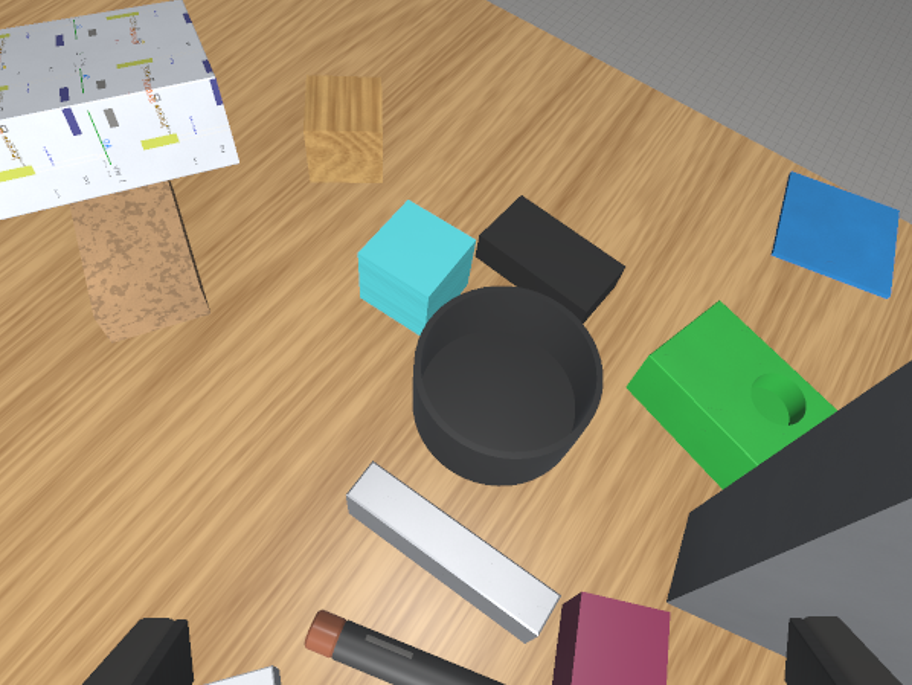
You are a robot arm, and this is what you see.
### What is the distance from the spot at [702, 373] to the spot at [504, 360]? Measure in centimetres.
9.1

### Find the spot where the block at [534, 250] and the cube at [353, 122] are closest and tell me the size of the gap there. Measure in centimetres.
6.9

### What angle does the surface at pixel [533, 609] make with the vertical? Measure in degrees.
90

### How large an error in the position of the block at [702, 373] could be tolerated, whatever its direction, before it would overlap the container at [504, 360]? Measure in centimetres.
2.4

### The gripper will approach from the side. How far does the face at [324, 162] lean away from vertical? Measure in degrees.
0

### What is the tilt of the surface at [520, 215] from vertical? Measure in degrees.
90

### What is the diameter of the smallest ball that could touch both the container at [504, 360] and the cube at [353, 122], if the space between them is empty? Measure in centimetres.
10.3

